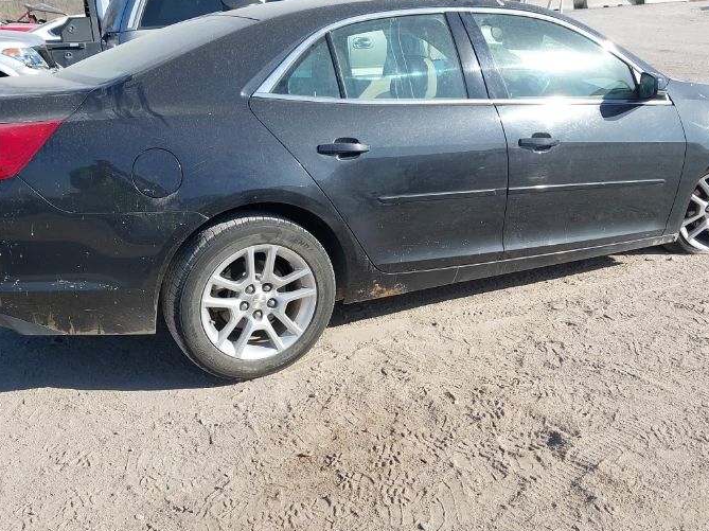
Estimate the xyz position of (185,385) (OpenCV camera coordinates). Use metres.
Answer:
(-0.76, 0.54, 3.42)

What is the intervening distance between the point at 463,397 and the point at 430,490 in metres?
0.63

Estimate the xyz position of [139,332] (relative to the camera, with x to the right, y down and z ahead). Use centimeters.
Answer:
(-92, 29, 325)

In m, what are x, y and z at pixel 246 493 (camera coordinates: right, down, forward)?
(-0.38, 0.80, 2.70)

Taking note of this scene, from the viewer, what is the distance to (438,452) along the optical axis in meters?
2.90

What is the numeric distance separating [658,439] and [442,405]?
840mm

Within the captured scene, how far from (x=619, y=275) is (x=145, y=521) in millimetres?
3134

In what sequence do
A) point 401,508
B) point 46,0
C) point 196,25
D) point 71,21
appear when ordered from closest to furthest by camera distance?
point 401,508 < point 196,25 < point 71,21 < point 46,0

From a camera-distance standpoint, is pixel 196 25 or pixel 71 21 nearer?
pixel 196 25

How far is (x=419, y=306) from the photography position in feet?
13.8

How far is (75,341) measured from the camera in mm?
3863

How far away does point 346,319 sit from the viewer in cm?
410

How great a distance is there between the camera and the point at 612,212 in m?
4.19

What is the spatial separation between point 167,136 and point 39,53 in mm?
7638

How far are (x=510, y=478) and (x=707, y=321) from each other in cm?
177

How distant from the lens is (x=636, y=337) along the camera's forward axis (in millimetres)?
3764

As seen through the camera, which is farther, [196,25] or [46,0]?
[46,0]

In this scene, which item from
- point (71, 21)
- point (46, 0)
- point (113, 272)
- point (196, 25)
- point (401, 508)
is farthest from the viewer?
point (46, 0)

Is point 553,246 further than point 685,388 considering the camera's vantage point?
Yes

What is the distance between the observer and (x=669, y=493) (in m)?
2.66

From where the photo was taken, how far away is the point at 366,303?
430 centimetres

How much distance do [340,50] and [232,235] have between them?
105 centimetres

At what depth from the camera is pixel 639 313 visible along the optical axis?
13.2ft
